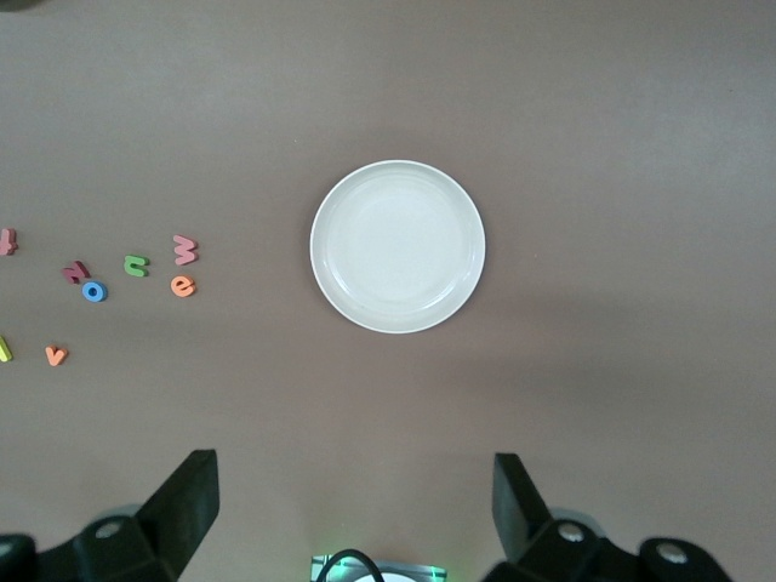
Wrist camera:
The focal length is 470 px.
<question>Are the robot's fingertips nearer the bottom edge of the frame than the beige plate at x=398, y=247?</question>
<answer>Yes.</answer>
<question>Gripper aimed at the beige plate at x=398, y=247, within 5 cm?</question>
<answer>No.</answer>
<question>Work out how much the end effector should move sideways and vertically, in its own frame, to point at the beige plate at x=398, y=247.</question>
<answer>Right 2.3 cm / up 6.7 cm.</answer>
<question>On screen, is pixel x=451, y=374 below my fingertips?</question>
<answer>No.</answer>
